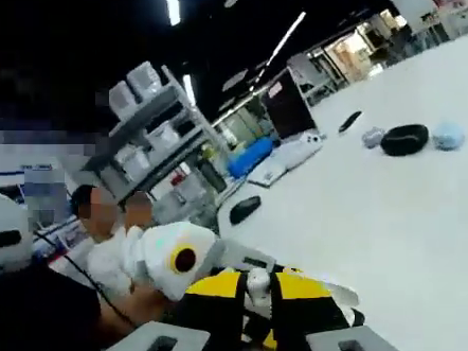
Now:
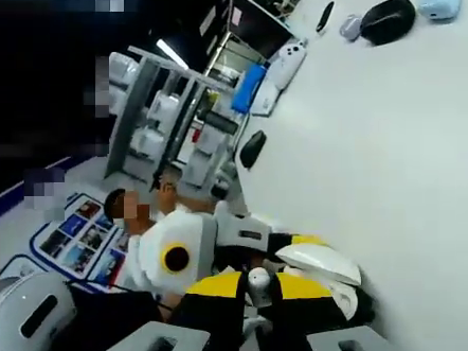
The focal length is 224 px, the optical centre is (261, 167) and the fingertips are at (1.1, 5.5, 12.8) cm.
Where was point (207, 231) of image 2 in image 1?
[215, 246]
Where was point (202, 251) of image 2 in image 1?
[204, 264]
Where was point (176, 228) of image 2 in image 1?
[192, 232]
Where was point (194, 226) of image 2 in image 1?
[206, 237]
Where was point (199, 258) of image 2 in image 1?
[200, 268]
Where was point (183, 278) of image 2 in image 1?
[184, 279]
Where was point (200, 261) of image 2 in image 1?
[200, 271]
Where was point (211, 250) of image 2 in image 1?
[212, 266]
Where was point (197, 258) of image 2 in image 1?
[199, 267]
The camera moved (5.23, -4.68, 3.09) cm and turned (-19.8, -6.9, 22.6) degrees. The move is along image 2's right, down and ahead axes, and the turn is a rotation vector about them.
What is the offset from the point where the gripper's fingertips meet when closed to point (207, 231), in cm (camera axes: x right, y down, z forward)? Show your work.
In image 1: (215, 246)
Lens distortion: small
Corrected for the turn = (215, 246) rotated by (19.8, 6.9, -22.6) degrees = (261, 172)
Disparity in y = 172 − 231 = -59 px
Pixels from centre = 172 − 167 = 5 px
Depth = (focal length × move down − pixels from centre × move ahead) / disparity = (224 × (-4.68) − 5 × 3.09) / (-59) = (-1048.32 − 15.45) / (-59) = -1063.77 / (-59) = 18.0 cm
Right of the camera ≈ -4.7 cm
Down from the camera ≈ 5.5 cm
From the fingertips = (right, down, depth) − fingertips = (-4.7, 5.5, 18.0) − (1.1, 5.5, 12.8) = (-5.8, 0.0, 5.2) cm
Between the fingers? no
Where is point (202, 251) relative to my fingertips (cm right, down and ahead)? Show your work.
In image 1: (204, 264)
Lens distortion: noticeable, but triangulation still works here
Corrected for the turn = (204, 264) rotated by (19.8, 6.9, -22.6) degrees = (258, 190)
Disparity in y = 190 − 251 = -61 px
Pixels from centre = 190 − 167 = 23 px
Depth = (focal length × move down − pixels from centre × move ahead) / disparity = (224 × (-4.68) − 23 × 3.09) / (-61) = (-1048.32 − 71.07) / (-61) = -1119.39 / (-61) = 18.4 cm
Right of the camera ≈ -5.2 cm
Down from the camera ≈ 7.5 cm
From the fingertips = (right, down, depth) − fingertips = (-5.2, 7.5, 18.4) − (1.1, 5.5, 12.8) = (-6.3, 2.0, 5.6) cm
Between the fingers? no
